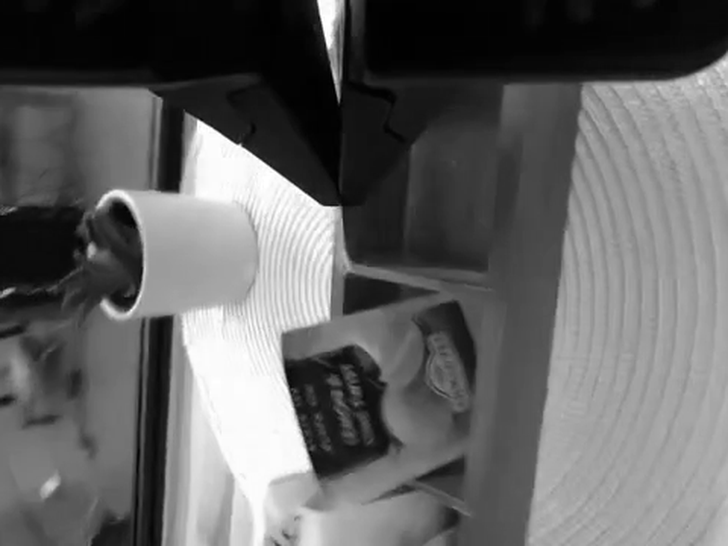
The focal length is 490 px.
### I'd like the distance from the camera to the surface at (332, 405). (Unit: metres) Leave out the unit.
0.179

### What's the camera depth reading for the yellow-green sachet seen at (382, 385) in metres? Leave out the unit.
0.187

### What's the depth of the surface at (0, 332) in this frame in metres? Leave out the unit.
2.890

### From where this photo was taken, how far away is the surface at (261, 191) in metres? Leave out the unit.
0.310

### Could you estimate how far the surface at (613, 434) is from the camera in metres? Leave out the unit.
0.181

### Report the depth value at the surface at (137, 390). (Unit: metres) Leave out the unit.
0.406

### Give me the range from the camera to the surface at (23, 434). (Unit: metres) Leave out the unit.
3.216

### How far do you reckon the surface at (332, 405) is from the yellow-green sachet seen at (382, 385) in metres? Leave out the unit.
0.021

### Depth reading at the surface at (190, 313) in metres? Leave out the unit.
0.375

